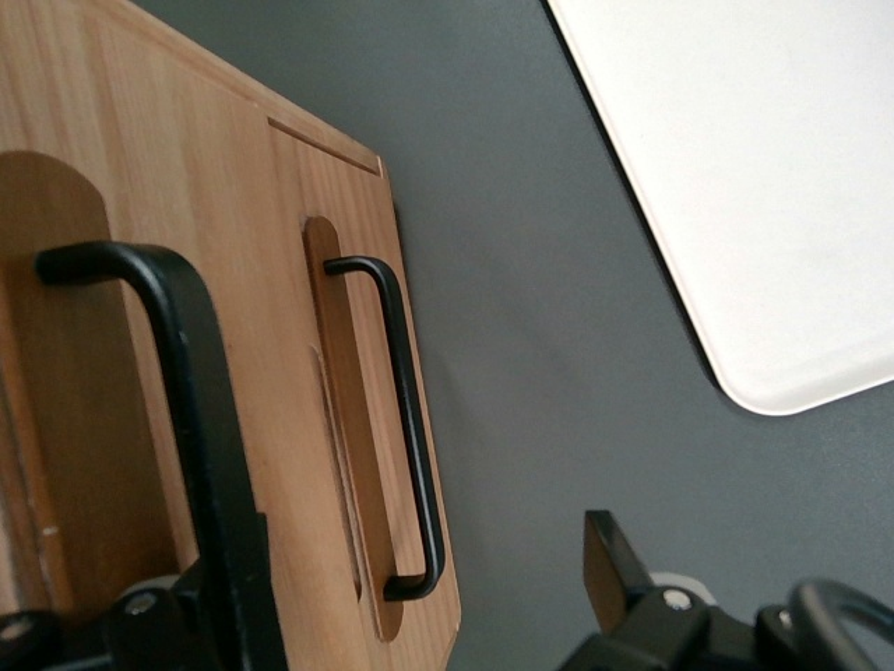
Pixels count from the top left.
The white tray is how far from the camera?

31.9 centimetres

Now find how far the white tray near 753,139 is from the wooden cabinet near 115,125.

32.8 centimetres

